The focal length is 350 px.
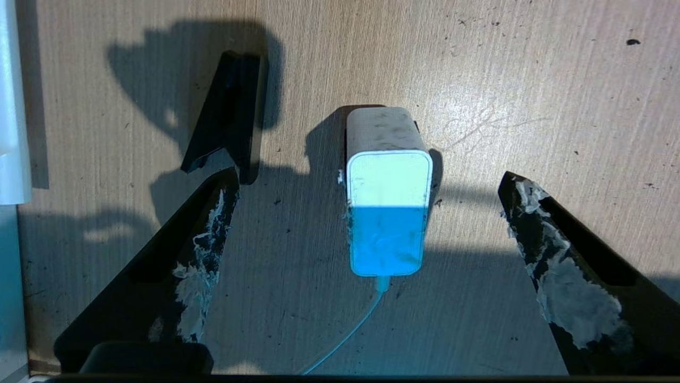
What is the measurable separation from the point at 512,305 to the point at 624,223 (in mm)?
72

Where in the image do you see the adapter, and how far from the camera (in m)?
(388,212), 0.118 m

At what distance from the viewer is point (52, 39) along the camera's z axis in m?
0.161

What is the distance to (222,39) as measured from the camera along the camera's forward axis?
0.159 meters

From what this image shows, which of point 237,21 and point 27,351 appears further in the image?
point 27,351

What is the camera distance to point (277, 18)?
0.157 m

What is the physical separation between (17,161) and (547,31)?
0.255 metres

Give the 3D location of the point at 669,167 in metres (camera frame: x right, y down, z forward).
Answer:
(0.168, -0.014, 0.174)

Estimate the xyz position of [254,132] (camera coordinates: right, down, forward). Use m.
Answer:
(-0.039, -0.030, 0.161)

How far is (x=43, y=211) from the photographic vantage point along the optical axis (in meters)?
0.184

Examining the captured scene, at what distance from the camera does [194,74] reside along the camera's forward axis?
0.535 ft

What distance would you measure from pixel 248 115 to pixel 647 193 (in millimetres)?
205

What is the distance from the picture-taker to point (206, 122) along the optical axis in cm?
16.0

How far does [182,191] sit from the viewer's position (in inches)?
7.02

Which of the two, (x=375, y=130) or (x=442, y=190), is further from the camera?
(x=442, y=190)

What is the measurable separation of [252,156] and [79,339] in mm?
111

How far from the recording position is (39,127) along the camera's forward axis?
17.2cm

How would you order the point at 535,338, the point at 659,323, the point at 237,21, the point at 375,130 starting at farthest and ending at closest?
1. the point at 535,338
2. the point at 237,21
3. the point at 375,130
4. the point at 659,323
